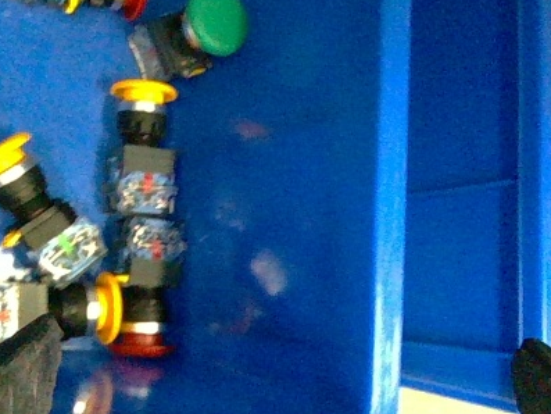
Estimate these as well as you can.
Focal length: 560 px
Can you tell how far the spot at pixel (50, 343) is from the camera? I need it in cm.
9.4
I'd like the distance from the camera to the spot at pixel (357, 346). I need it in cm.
22.8
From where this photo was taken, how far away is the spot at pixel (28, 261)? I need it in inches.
11.1
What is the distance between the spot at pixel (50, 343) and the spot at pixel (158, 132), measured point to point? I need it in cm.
24.5
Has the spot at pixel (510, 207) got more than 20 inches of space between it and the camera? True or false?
False.
